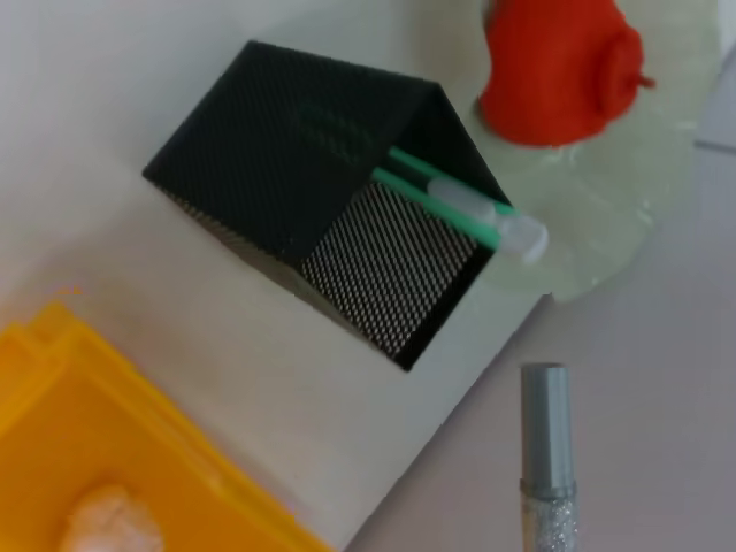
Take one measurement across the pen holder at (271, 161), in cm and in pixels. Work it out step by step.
True size ≈ 12.8 cm
Opposite edges: (216, 83), (479, 271)
Apparent size = √((479 - 216)² + (271 - 83)²) = 323 px
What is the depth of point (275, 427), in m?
0.366
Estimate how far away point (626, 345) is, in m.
0.442
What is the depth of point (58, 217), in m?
0.259
